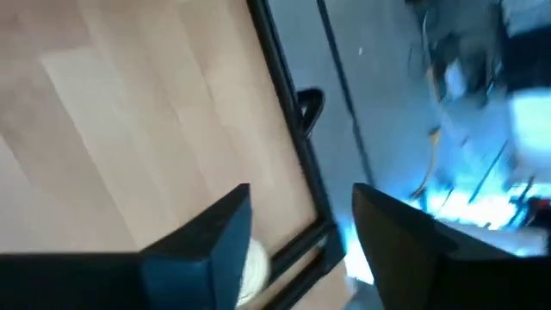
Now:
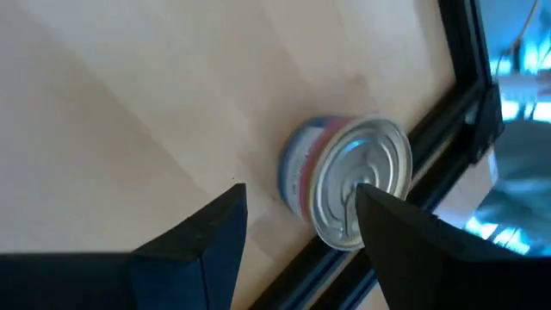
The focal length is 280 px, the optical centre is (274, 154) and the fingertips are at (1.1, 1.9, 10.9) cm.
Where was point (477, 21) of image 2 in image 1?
[321, 184]
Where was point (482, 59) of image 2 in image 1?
[329, 208]
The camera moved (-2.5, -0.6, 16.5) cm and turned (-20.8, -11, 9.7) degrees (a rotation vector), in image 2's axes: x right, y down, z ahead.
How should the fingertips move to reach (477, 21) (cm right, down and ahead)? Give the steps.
Match in image 1: (321, 184)
Lens distortion: small
Corrected for the turn = (321, 184) rotated by (20.8, 11, -9.7) degrees = (378, 65)
Parallax in x = 378 - 477 = -99 px
Pixels from centre = 378 - 274 = 104 px
Depth = (focal length * move right - pixels from centre * move ahead) / parallax = (280 * (-2.5) - 104 * 16.5) / (-99) = (-700 - 1716) / (-99) = -2416 / (-99) = 24.4 cm
Right of the camera ~ 17.9 cm
Down from the camera ~ -11.8 cm
Offset = (right, down, depth) - fingertips = (17.9, -11.8, 24.4) - (1.1, 1.9, 10.9) = (16.8, -13.7, 13.5) cm
Would closing now pinch that exact spot? no
